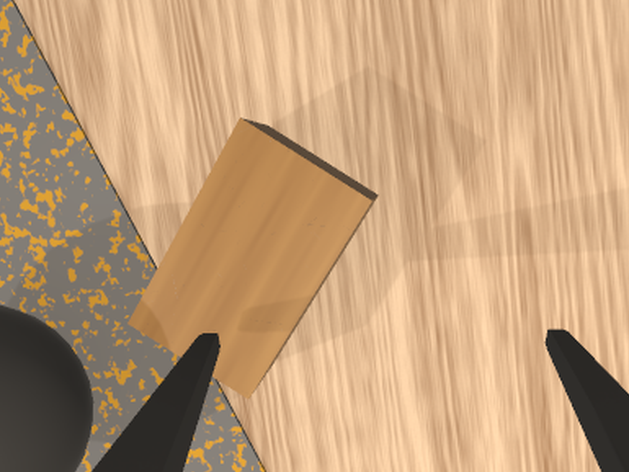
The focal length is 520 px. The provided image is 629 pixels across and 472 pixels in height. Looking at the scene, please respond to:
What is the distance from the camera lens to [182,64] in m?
0.158

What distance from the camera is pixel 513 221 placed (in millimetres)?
146

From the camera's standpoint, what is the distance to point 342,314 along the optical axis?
15.9 cm

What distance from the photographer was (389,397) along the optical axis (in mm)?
159

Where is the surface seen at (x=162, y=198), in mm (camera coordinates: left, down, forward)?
(45, -11, 164)

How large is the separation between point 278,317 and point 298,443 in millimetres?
56

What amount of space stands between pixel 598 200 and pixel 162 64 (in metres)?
0.131

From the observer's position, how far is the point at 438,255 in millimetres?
151

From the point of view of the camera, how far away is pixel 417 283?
153mm

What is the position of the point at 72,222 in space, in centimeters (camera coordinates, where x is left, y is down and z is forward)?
(7.4, -0.4, 16.9)

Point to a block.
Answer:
(252, 253)

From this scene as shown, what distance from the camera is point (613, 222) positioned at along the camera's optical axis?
140mm

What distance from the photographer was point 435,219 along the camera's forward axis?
150mm
